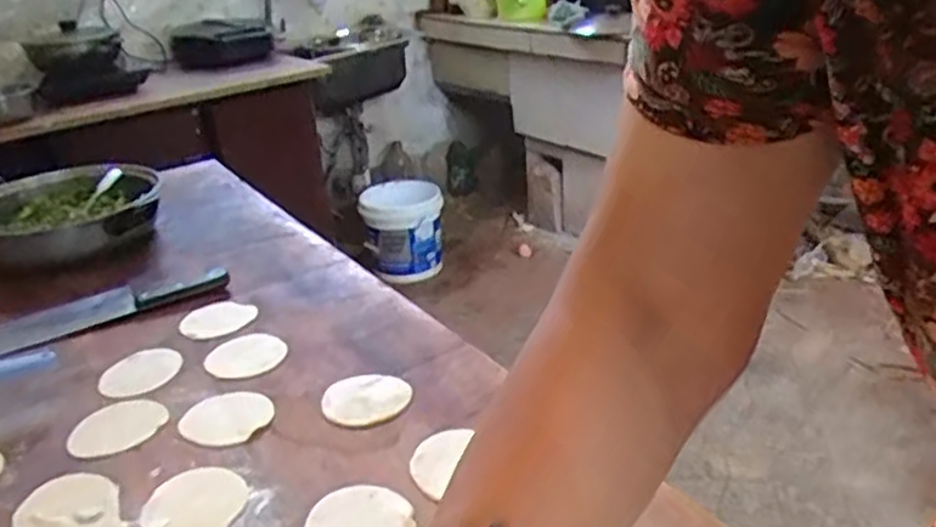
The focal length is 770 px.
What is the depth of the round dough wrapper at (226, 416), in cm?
71.6
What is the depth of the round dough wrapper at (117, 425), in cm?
70.9
